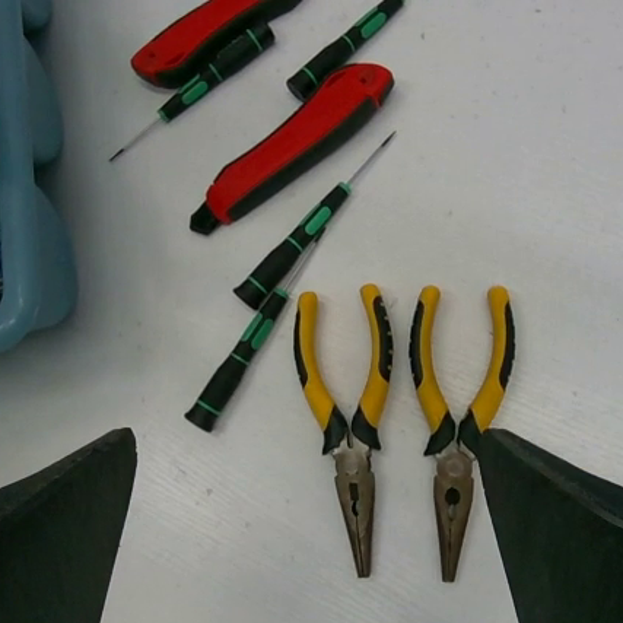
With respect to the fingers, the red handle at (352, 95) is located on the right.
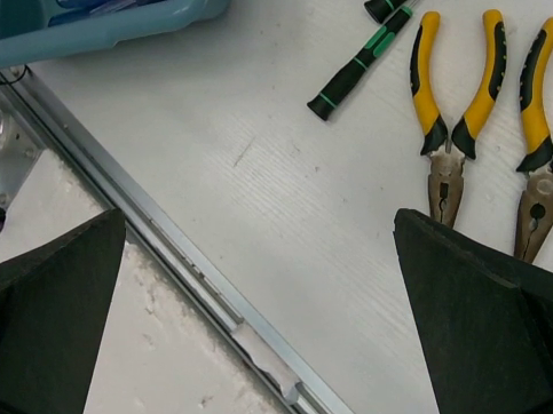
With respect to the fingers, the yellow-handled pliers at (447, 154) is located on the right.
